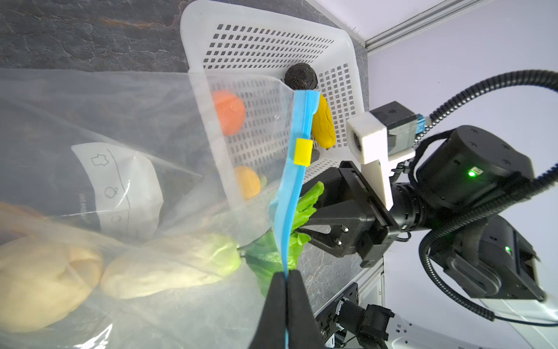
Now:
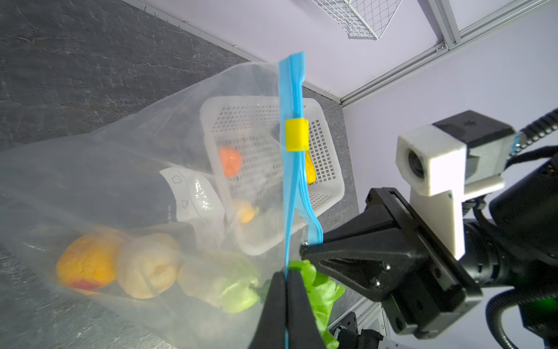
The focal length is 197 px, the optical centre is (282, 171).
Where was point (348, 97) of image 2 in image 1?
[374, 40]
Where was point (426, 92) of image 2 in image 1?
[482, 38]
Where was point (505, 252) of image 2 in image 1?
moved
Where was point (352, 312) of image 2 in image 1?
[355, 283]
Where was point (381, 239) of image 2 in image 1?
moved
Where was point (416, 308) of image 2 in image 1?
moved
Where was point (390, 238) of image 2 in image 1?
moved
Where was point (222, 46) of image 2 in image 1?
out of view
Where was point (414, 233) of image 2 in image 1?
moved
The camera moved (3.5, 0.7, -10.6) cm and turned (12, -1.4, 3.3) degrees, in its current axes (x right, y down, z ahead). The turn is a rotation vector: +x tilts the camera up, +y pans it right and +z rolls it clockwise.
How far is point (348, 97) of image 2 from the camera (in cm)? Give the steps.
In image 1: (374, 40)
Lens distortion: small, but non-square pixels can throw off triangulation
Depth by eye ≈ 86.3 cm
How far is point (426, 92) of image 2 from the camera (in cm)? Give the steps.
In image 1: (482, 38)
Lens distortion: small, but non-square pixels can throw off triangulation
Depth by eye ≈ 67.8 cm
